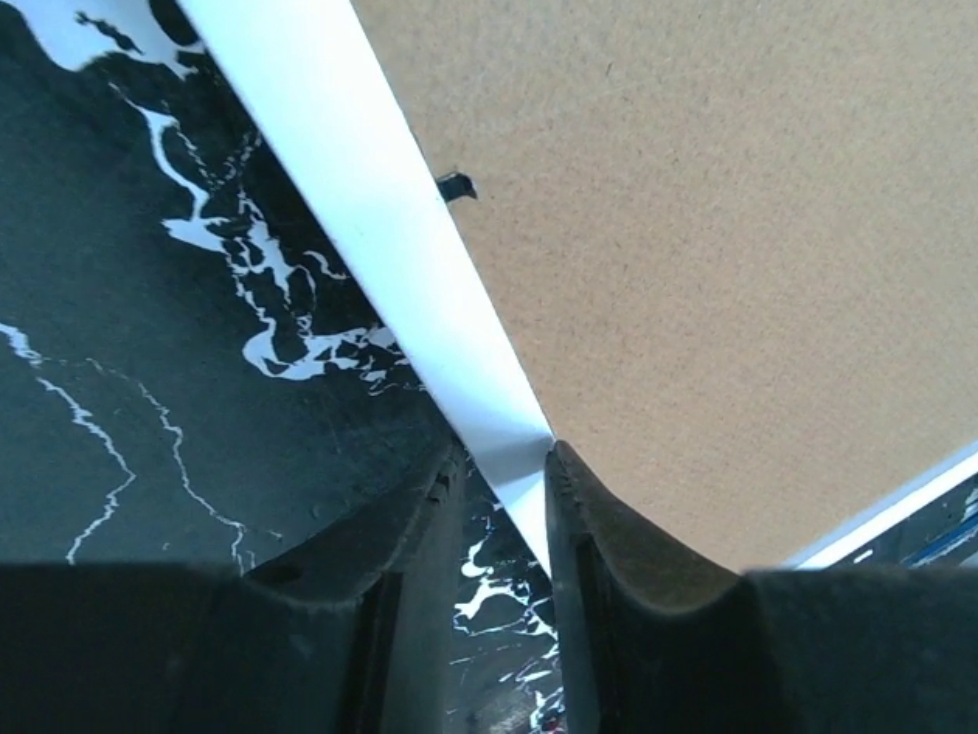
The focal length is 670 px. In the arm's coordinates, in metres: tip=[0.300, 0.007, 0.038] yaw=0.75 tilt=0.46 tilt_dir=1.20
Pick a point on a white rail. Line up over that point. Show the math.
White rail: pixel (365, 193)
Spot straight below the gripper: (502, 447)
Offset right in the picture ≈ -0.024 m
Offset up in the picture ≈ 0.066 m
Picture right, in the arm's axes = (cos(yaw), sin(yaw)) = (cos(0.75), sin(0.75)) = (0.732, 0.682)
Picture up, in the arm's axes = (-sin(yaw), cos(yaw)) = (-0.682, 0.732)
Move = offset right · picture right + offset up · picture up = -0.024 · (0.732, 0.682) + 0.066 · (-0.682, 0.732) = (-0.063, 0.032) m
New position = tip + move = (0.300, 0.007) + (-0.063, 0.032) = (0.237, 0.039) m
Distance to move = √((-0.063)² + 0.032²) = 0.071 m
Lined up before moving (within 0.02 m)? 0.071 ≥ 0.02, so no
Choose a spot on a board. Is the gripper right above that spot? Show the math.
Board: pixel (798, 221)
Spot straight below the gripper: (502, 447)
Offset right in the picture ≈ 0.070 m
Offset up in the picture ≈ 0.041 m
Picture right, in the arm's axes = (cos(yaw), sin(yaw)) = (cos(0.75), sin(0.75)) = (0.732, 0.682)
Picture up, in the arm's axes = (-sin(yaw), cos(yaw)) = (-0.682, 0.732)
Move = offset right · picture right + offset up · picture up = 0.070 · (0.732, 0.682) + 0.041 · (-0.682, 0.732) = (0.023, 0.078) m
New position = tip + move = (0.300, 0.007) + (0.023, 0.078) = (0.323, 0.085) m
Distance to move = √(0.023² + 0.078²) = 0.081 m
Lined up (within 0.02 m)? 0.081 ≥ 0.02, so no
